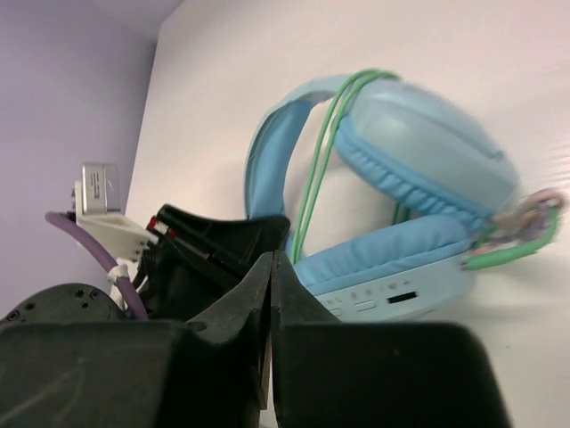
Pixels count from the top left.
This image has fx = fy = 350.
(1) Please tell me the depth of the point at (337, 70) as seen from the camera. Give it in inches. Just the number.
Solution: 14.5
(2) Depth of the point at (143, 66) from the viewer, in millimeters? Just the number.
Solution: 810
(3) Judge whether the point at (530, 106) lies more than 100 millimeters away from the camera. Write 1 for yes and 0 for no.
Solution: 1
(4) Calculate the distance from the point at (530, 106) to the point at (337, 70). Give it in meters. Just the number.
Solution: 0.192
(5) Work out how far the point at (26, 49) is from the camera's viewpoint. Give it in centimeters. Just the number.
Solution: 64.5
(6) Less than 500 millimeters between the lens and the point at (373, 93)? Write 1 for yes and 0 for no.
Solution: 1
